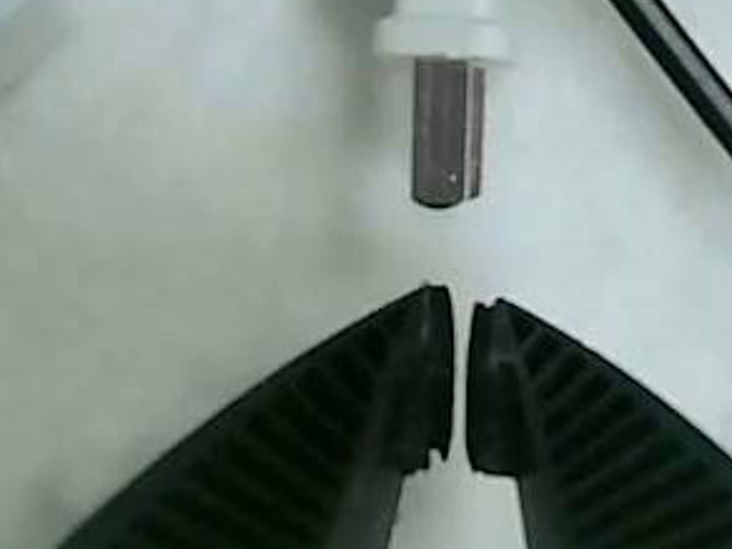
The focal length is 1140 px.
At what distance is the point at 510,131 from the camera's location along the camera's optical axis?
5.35 inches

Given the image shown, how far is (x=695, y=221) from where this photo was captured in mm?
136

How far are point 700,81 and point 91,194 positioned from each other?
0.072 meters

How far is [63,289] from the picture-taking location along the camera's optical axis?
0.137 m

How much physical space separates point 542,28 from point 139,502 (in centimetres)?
7.3

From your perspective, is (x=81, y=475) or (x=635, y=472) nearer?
(x=635, y=472)

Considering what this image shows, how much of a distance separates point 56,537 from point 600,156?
7.7 centimetres

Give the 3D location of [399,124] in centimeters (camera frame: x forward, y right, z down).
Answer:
(13.6, 0.4, -1.8)

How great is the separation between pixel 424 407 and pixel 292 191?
3.2 centimetres

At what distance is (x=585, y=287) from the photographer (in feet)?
0.446

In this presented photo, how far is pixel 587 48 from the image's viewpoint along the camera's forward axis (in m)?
0.136

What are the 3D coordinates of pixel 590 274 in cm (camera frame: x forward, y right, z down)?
(13.6, 2.7, 0.0)

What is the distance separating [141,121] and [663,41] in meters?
0.062

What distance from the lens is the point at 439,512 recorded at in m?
0.136

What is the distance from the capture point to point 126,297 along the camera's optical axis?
5.39 inches

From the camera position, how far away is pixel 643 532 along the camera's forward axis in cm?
9.4

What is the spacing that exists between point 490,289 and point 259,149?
3.2 centimetres

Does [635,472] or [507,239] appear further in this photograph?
[507,239]

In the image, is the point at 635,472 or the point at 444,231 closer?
the point at 635,472

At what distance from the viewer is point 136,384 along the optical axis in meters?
0.137

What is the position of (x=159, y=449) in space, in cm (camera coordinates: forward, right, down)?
(13.8, -2.4, 2.0)
